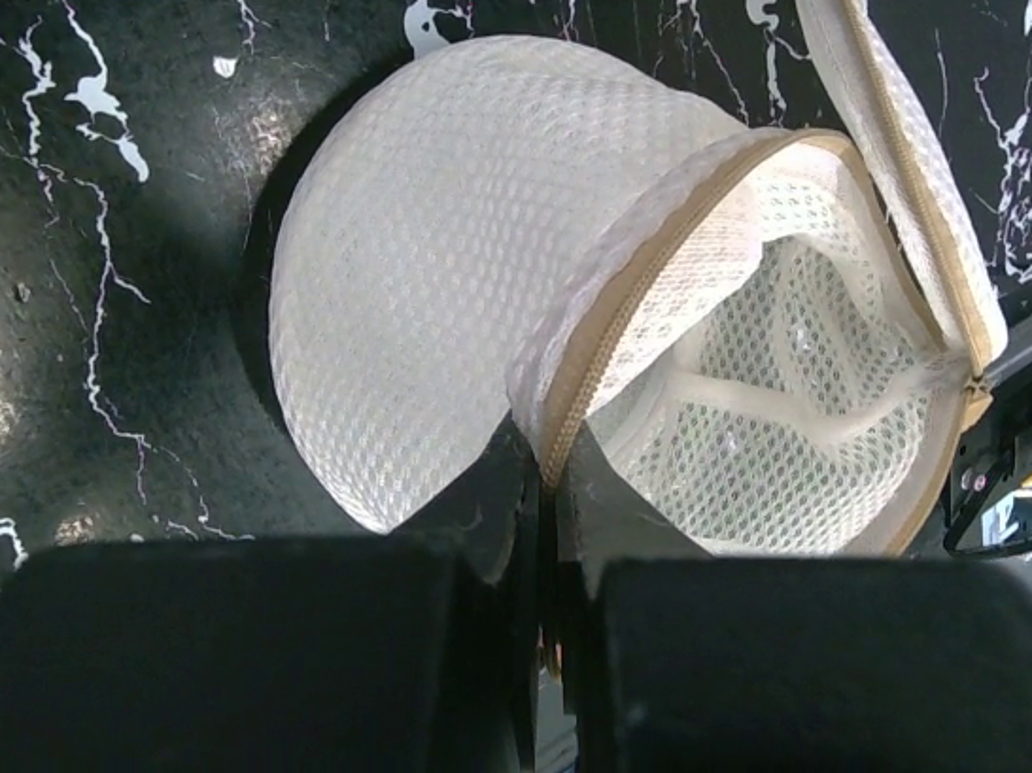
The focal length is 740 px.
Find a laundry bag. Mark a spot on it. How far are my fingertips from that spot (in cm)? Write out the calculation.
Where the fingertips would meet: at (554, 422), depth ~ 14.9 cm
Laundry bag: at (537, 233), depth ~ 15.1 cm
Forward = object depth - fingertip depth = 15.1 - 14.9 = 0.2 cm
Right of the fingertips ~ -0.3 cm
Down from the fingertips ~ -3.8 cm
Total distance = sqrt(forward**2 + right**2 + down**2) = sqrt(0.2**2 + (-0.3)**2 + (-3.8)**2) = 3.8 cm
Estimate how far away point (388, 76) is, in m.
0.211
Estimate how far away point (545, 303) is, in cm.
14.3
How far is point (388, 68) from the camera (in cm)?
21.1
